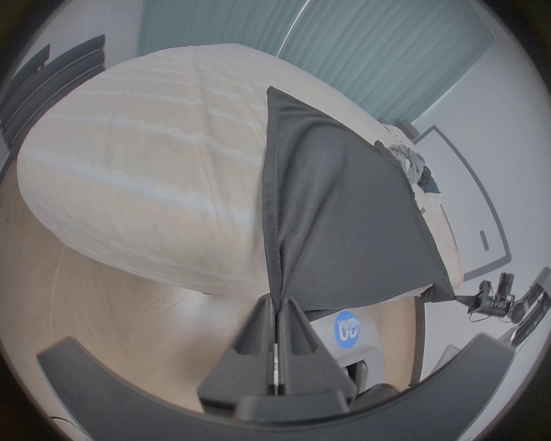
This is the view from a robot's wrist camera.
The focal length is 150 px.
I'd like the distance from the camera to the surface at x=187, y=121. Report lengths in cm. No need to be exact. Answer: Roughly 15cm
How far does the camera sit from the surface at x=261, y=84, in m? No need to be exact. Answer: Roughly 0.30m
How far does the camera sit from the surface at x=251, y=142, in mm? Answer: Roughly 184mm
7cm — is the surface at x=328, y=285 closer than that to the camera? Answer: No
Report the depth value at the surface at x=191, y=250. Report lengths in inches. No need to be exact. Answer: Roughly 5in
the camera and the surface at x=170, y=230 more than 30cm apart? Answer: No
